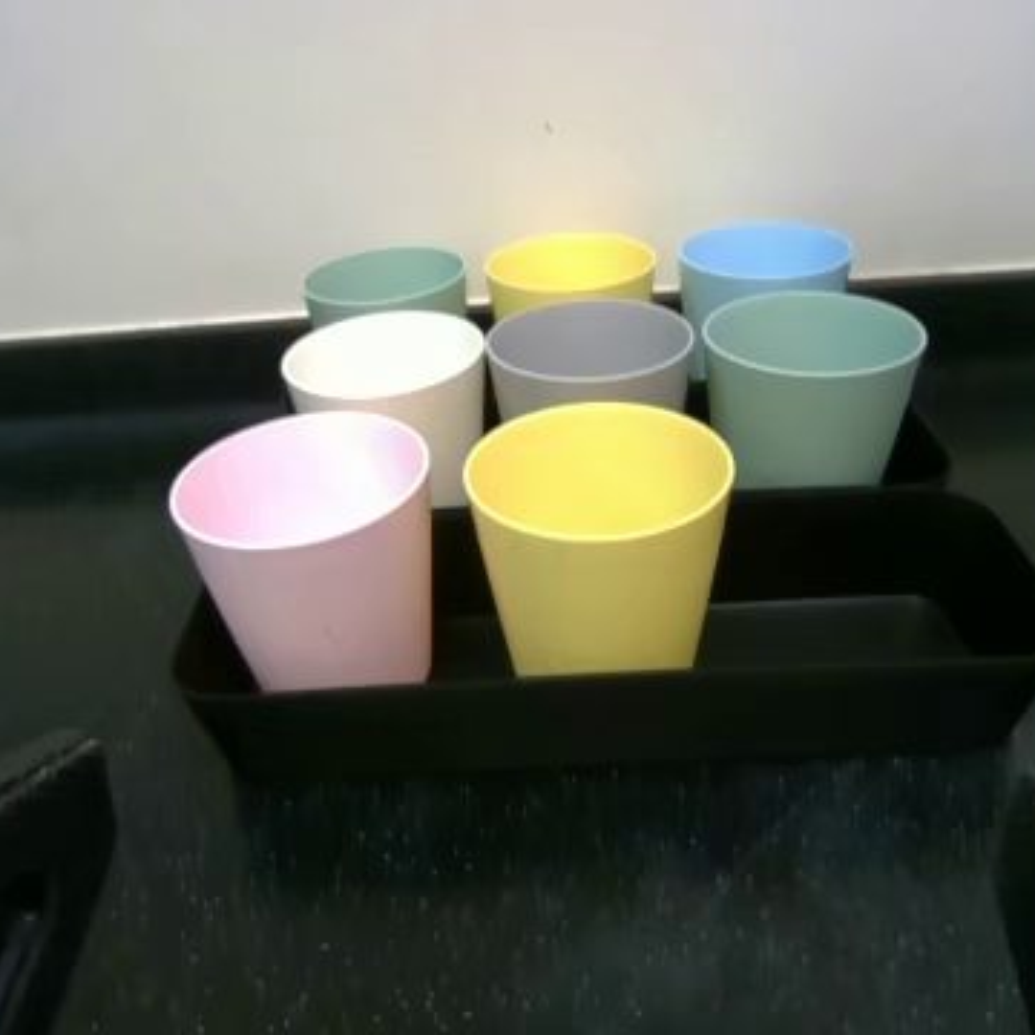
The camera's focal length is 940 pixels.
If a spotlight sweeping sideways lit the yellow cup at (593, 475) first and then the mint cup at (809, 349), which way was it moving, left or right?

Right.

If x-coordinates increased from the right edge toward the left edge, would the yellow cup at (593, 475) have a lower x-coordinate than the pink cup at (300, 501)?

Yes.

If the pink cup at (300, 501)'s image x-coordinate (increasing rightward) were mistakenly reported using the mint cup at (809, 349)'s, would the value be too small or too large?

Too large.

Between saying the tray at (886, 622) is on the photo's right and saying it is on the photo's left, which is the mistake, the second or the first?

The second.

